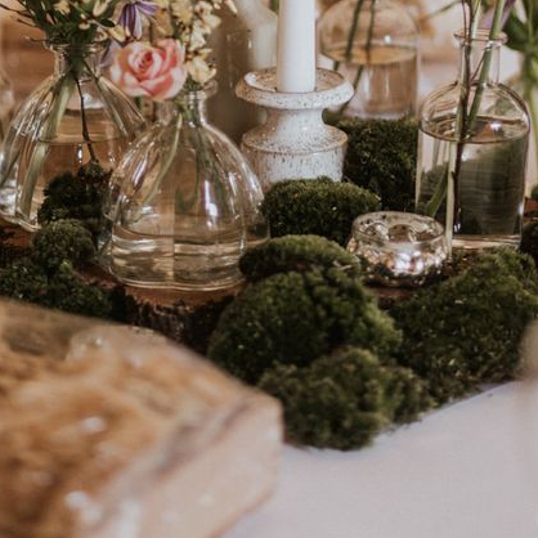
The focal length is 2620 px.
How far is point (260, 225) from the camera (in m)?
1.425
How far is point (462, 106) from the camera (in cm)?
146.0
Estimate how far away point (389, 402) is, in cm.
132.3
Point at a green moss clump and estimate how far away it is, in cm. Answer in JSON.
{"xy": [299, 322], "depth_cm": 133.2}
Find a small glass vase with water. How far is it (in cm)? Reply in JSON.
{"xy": [474, 153], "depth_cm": 145.8}
